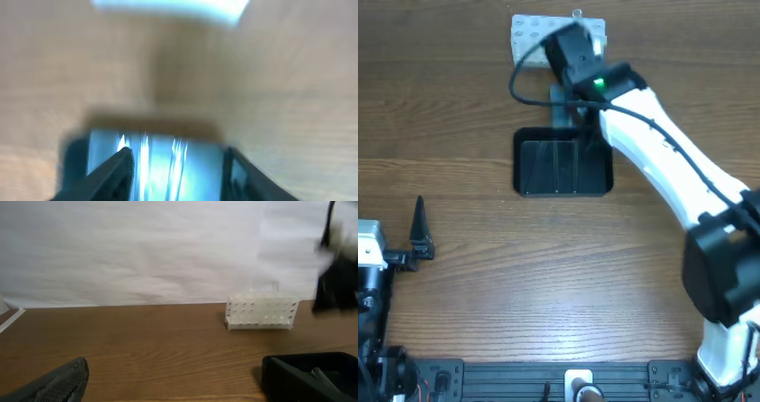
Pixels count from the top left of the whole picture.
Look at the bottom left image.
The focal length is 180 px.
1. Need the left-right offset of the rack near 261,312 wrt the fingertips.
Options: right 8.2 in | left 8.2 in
right 8.2 in
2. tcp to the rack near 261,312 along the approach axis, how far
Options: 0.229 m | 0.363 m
0.363 m
